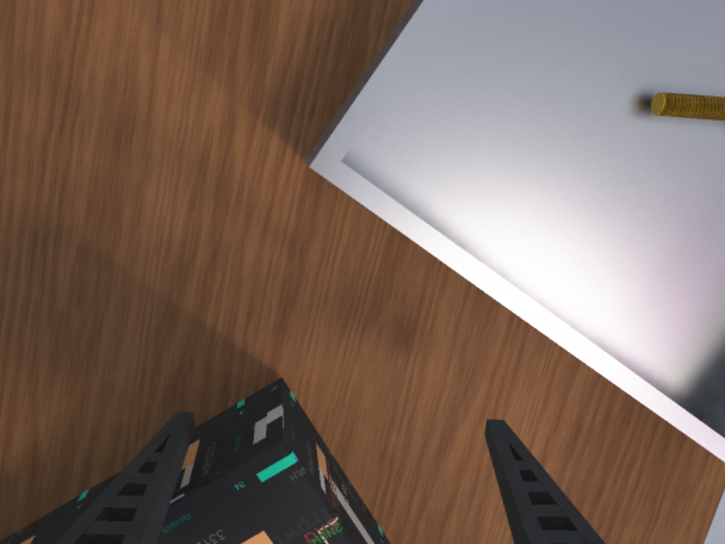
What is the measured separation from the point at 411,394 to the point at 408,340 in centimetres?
1.6

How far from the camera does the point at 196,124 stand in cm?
15.9

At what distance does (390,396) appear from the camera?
0.182 metres

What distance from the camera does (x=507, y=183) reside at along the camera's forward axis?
0.556 ft

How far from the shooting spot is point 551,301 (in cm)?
17.8

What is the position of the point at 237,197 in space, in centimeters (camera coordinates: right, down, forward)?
(-3.2, -1.9, 16.4)

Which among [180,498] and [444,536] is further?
[444,536]

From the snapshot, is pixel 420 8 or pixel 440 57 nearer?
pixel 420 8

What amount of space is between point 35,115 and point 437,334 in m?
0.118

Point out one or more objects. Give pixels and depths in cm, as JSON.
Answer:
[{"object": "tray", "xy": [568, 175], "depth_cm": 17.1}, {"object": "bolt", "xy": [694, 106], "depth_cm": 16.4}]

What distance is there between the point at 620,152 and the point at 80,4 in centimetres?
14.1

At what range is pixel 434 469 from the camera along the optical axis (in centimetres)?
18.9

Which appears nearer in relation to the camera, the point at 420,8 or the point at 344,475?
the point at 420,8

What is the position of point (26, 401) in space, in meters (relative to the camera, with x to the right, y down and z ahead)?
(-0.090, 0.035, 0.169)

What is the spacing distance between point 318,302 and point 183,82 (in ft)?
0.216

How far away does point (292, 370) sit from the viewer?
0.579 feet

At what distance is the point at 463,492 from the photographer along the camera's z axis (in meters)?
0.191

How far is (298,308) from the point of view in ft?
0.567
